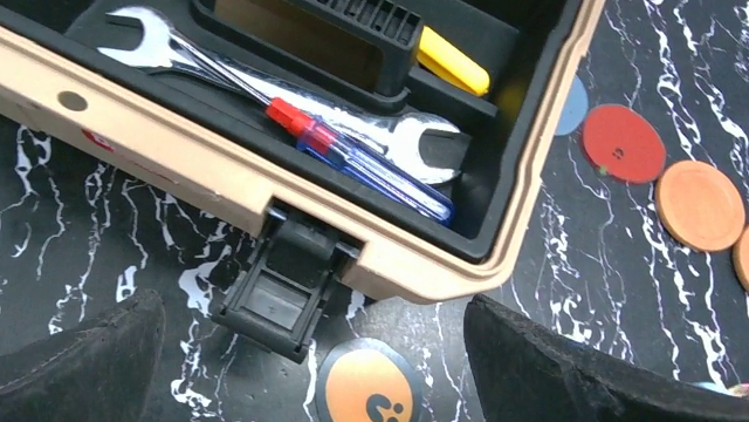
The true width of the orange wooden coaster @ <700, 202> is 0.090 m.
